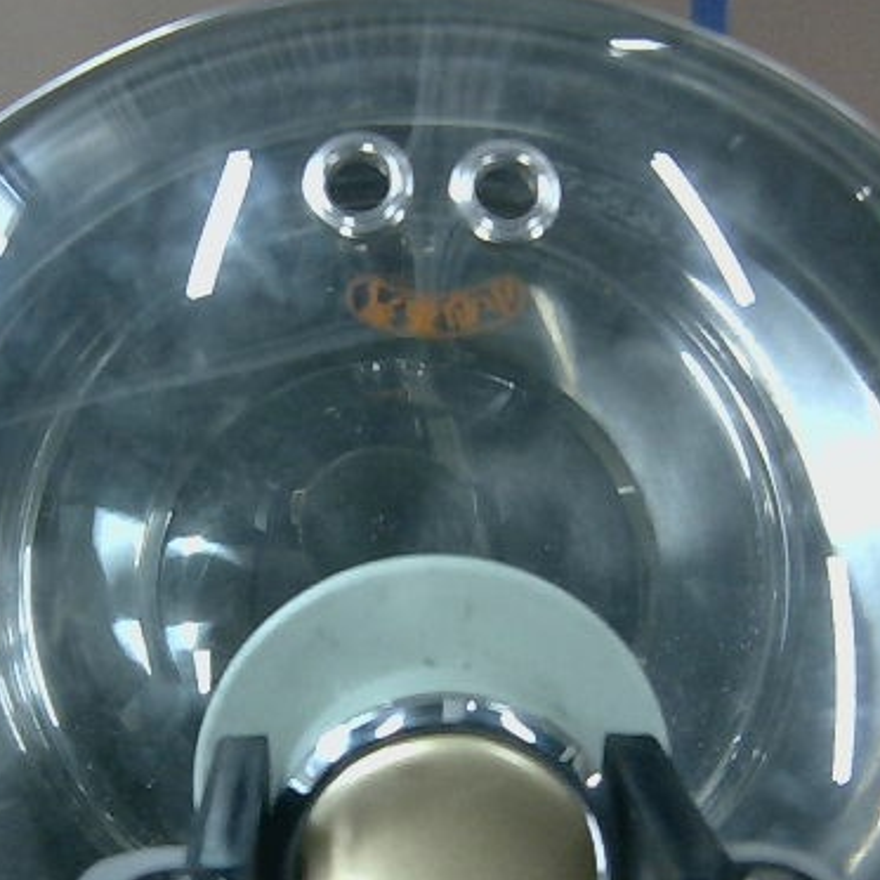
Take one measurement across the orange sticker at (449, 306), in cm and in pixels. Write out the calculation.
Actual span ≈ 3.2 cm
Edges: (350, 308), (522, 306)
Span in the image = √((522 - 350)² + (308 - 306)²) = 172 px
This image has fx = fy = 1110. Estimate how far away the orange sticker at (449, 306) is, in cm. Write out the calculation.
Distance from the camera = focal length × actual span / span in the image = 1110 × 3.2 / 172 = 20.7 cm
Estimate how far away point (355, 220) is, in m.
0.195
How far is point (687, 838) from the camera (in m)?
0.125
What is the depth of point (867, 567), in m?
0.203
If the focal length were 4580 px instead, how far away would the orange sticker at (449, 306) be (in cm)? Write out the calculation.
Distance from the camera = focal length × actual span / span in the image = 4580 × 3.2 / 172 = 85.2 cm
